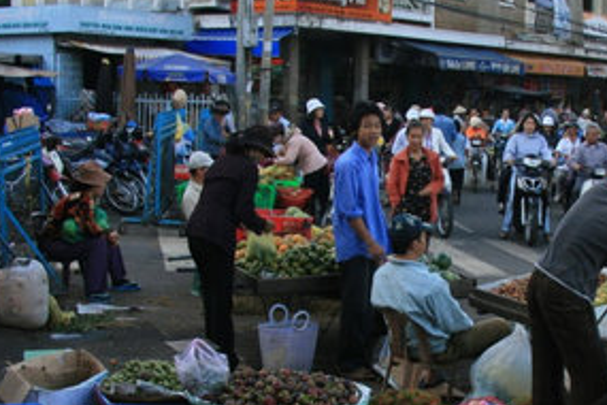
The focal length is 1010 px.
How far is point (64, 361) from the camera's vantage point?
706cm

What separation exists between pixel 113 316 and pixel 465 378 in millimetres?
3551

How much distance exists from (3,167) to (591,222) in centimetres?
613

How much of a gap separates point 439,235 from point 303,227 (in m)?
4.25

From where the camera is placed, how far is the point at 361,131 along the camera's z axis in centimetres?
755

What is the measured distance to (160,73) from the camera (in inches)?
948

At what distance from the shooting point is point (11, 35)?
2673 cm

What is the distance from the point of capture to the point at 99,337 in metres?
8.97

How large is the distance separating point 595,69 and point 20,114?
23294 millimetres

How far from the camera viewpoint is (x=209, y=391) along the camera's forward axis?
5866 mm

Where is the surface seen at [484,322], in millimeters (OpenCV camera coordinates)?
(1305, 868, 7156)

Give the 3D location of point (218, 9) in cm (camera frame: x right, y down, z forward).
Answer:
(-223, -517, 2792)

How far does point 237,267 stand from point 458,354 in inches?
97.4

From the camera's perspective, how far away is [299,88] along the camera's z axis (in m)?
27.5

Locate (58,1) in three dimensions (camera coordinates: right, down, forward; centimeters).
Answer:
(-742, -615, 3248)

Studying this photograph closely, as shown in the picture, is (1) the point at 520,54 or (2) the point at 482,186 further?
(1) the point at 520,54

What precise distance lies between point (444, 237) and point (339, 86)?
1431 cm

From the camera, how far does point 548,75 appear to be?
32.5 meters

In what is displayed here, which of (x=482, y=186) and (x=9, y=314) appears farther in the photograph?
(x=482, y=186)

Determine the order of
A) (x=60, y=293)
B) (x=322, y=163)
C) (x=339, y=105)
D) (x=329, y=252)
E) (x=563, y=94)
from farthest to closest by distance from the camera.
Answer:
(x=563, y=94), (x=339, y=105), (x=322, y=163), (x=60, y=293), (x=329, y=252)

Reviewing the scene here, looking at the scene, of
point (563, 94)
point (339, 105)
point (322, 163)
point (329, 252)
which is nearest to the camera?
point (329, 252)

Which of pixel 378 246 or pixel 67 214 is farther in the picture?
pixel 67 214

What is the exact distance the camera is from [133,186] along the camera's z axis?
17196 mm
